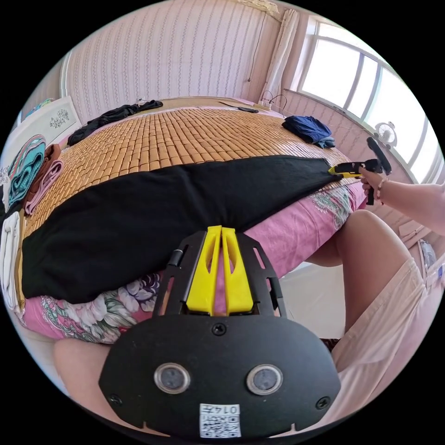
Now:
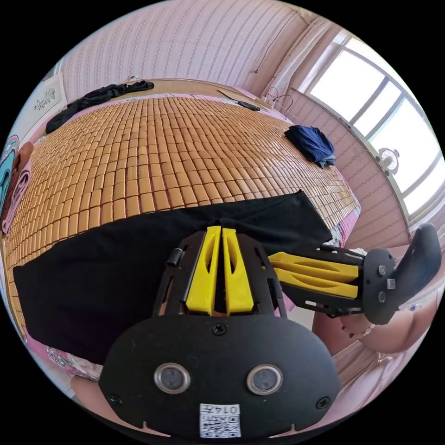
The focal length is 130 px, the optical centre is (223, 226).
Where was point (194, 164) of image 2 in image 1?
[209, 143]
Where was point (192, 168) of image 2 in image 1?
[208, 145]
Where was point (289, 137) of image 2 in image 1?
[286, 127]
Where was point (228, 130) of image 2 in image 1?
[232, 125]
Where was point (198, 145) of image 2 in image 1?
[210, 135]
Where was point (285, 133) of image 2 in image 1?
[282, 124]
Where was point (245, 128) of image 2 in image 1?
[246, 123]
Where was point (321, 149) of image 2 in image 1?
[317, 131]
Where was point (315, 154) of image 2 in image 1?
[312, 136]
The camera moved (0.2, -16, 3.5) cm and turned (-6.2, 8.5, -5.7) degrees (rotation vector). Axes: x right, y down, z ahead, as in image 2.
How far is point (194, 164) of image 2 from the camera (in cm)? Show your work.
In image 1: (209, 143)
Lens distortion: too large to triangulate
Depth ≈ 29.7 cm
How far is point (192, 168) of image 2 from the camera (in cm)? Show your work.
In image 1: (208, 145)
Lens distortion: too large to triangulate
Depth ≈ 28.8 cm
